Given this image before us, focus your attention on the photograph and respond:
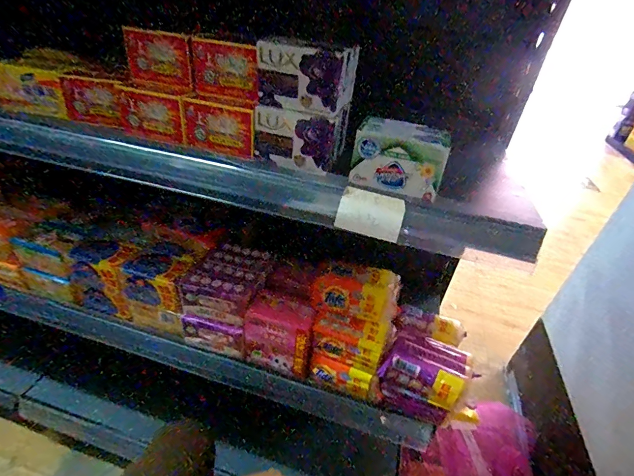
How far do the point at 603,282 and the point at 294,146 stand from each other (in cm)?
89.0

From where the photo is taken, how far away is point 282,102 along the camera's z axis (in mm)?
384

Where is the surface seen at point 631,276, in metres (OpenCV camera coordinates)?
(0.694, 0.084, 0.793)

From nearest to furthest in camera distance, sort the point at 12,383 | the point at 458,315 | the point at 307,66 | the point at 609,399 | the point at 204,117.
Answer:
1. the point at 307,66
2. the point at 204,117
3. the point at 609,399
4. the point at 12,383
5. the point at 458,315

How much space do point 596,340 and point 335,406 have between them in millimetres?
684

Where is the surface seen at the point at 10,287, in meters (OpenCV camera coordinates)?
(-0.594, 0.097, 0.695)

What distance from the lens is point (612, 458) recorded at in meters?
0.70

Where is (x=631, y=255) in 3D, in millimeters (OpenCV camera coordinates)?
(704, 40, 804)

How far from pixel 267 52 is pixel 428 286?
2.045ft

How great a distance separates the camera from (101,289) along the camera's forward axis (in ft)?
2.09

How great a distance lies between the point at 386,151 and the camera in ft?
1.25

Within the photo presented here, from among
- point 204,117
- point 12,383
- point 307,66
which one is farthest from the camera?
point 12,383

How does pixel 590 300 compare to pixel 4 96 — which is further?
pixel 590 300

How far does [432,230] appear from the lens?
394mm

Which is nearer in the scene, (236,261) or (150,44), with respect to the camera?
(150,44)

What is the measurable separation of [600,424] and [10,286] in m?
1.24

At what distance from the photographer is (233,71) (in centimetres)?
42.8

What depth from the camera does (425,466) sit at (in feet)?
3.18

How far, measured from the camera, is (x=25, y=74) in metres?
0.48

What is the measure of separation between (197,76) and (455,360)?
0.51 metres

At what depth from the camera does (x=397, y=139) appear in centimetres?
37.6

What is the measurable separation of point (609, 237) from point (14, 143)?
1.20 meters

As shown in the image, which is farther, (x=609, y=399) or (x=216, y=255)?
(x=609, y=399)
